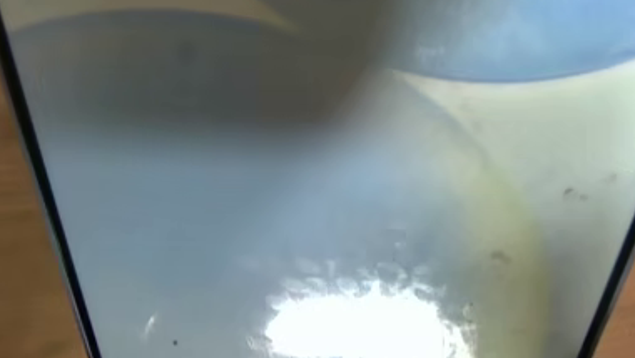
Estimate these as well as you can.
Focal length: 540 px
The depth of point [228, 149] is 6.7 cm.
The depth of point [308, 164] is 6.8 cm.
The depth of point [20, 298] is 18.0 cm.
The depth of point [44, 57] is 6.1 cm.
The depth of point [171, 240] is 7.2 cm.
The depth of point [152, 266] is 7.3 cm.
